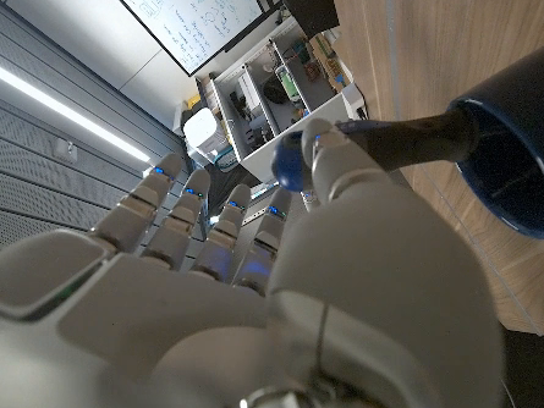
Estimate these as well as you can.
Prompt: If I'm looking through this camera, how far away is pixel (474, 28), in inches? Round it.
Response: Pixel (474, 28) sits about 12 in away.

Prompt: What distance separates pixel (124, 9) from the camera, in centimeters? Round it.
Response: It's 195 cm away.

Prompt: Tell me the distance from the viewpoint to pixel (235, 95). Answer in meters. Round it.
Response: That's 2.57 m.

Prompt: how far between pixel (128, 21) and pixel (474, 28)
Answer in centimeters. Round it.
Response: ~244 cm

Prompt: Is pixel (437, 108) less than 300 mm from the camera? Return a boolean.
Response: false

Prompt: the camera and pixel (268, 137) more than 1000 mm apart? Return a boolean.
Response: true

